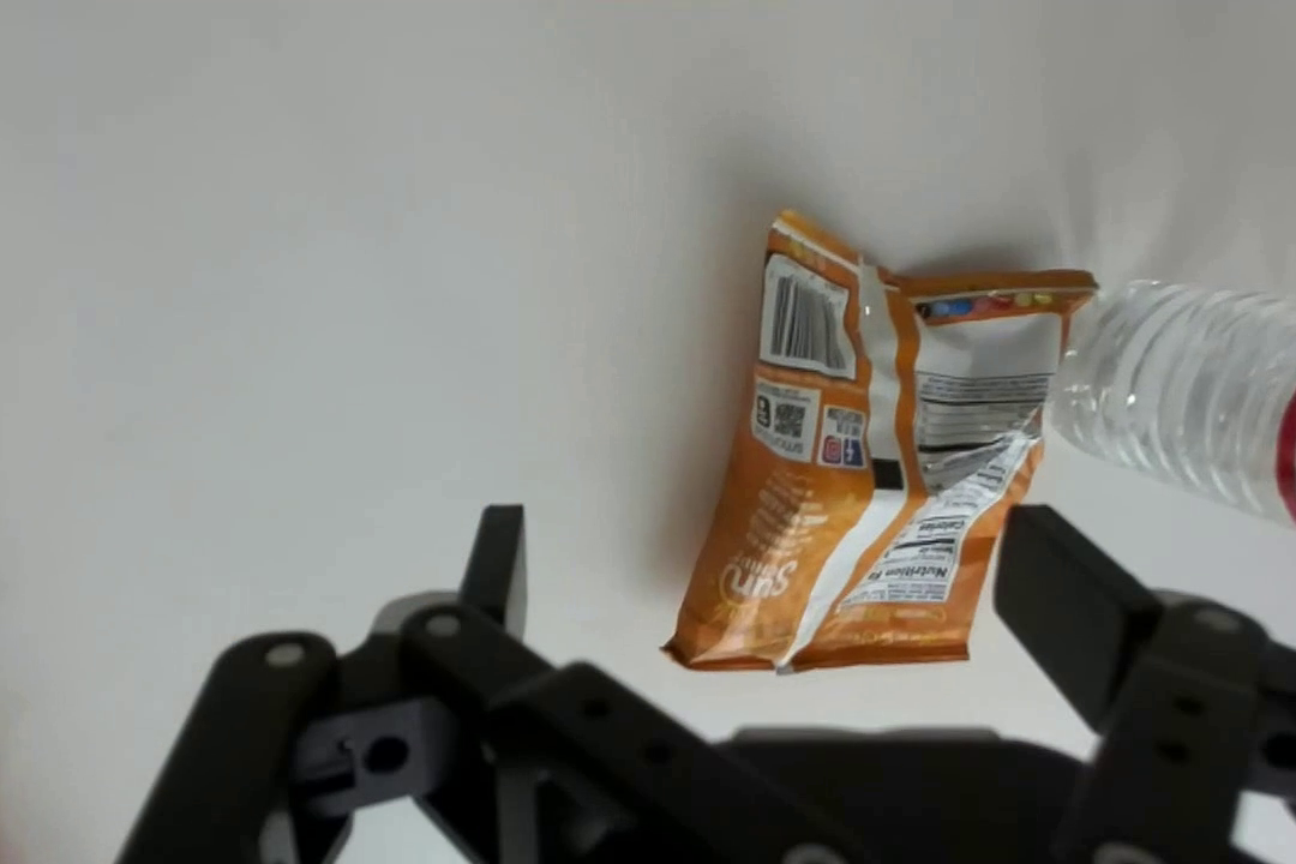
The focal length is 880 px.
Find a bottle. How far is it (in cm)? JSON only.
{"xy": [1205, 394], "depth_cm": 25.0}
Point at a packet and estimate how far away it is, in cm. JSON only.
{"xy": [886, 454], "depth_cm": 26.8}
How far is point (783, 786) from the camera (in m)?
0.085
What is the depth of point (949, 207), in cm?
29.8
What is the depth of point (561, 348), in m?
0.282
